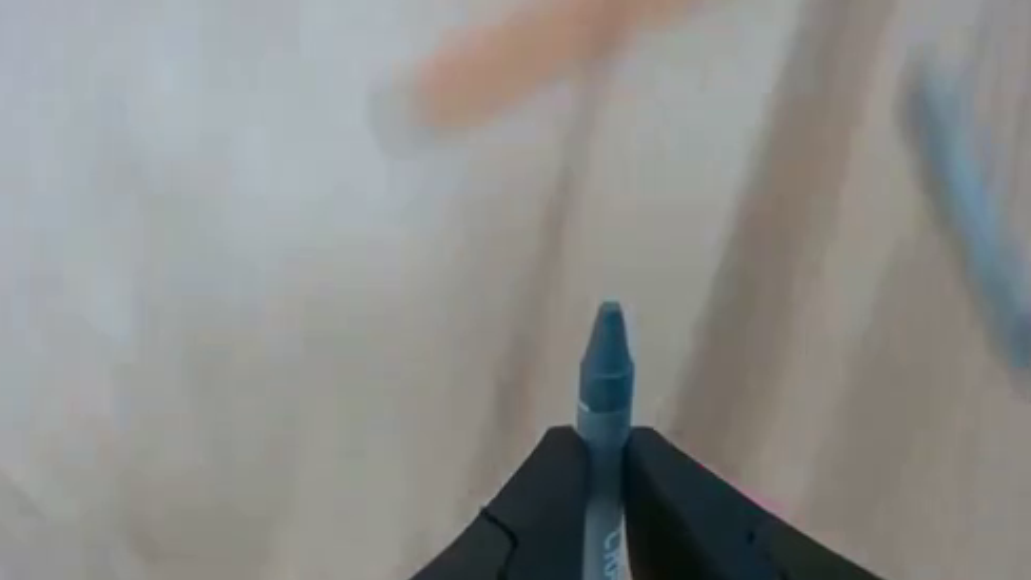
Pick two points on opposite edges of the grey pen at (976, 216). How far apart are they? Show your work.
Actual span ≈ 1.5 cm
Edge pixels: (949, 227), (998, 208)
Span in the image = sqrt((998 - 949)^2 + (227 - 208)^2) = 53 px
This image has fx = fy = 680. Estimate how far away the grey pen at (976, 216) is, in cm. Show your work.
Distance from the camera = focal length * actual span / span in the image = 680 * 1.5 / 53 = 19.2 cm
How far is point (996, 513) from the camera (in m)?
0.201
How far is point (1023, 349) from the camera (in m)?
0.192
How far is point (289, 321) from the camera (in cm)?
17.3
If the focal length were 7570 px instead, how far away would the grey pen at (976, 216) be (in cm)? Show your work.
Distance from the camera = focal length * actual span / span in the image = 7570 * 1.5 / 53 = 214.2 cm
